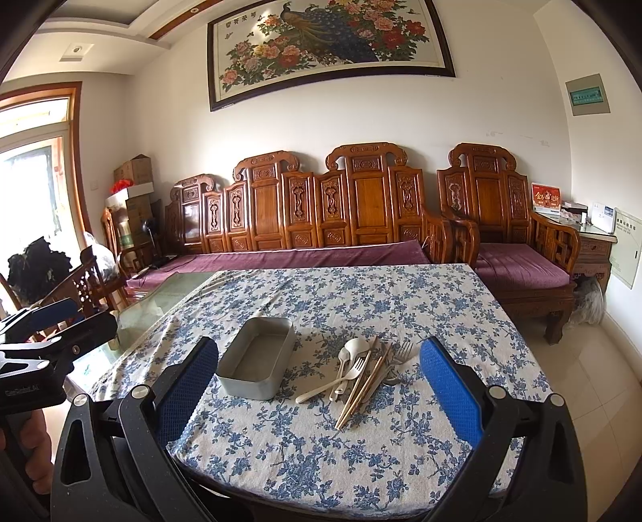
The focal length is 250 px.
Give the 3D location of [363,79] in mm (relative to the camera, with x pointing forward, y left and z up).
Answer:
(1258, -290, 1266)

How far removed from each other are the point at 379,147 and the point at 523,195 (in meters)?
1.056

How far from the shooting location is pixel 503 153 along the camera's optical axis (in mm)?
1166

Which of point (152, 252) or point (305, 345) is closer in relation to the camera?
point (305, 345)

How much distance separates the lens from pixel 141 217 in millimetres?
1725

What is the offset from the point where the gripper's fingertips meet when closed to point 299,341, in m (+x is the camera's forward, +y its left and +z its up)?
(0.444, 0.048, -0.130)

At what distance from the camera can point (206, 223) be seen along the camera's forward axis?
5.932 feet

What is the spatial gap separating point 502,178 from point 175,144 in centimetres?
257.2

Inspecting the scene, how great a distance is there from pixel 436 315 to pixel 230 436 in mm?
549

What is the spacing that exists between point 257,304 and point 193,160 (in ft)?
5.429

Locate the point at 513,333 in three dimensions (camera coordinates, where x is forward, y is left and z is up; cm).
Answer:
(45.1, -47.2, -15.3)

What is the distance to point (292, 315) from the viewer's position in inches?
26.90

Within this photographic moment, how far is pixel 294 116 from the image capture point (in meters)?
1.457

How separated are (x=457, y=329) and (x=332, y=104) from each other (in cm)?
153.6

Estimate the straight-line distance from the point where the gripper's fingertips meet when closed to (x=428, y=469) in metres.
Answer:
0.311

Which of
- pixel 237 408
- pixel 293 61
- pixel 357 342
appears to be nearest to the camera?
pixel 237 408

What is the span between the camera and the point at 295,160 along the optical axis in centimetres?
153.9

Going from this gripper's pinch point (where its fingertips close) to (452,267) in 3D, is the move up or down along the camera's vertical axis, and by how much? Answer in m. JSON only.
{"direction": "up", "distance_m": 0.050}

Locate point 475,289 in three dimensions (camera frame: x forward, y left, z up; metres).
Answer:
(0.666, -0.491, -0.058)

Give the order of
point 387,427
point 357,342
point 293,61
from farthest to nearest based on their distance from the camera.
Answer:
point 293,61
point 357,342
point 387,427

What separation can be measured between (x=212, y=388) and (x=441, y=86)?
6.325 feet

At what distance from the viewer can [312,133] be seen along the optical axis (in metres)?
1.485

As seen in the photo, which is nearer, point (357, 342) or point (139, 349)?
point (357, 342)

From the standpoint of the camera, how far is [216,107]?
149.9 centimetres

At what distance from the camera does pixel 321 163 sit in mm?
1552

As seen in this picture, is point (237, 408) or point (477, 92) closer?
point (237, 408)

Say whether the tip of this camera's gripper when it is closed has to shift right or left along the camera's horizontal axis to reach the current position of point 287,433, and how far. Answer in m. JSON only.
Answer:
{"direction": "left", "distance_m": 0.053}
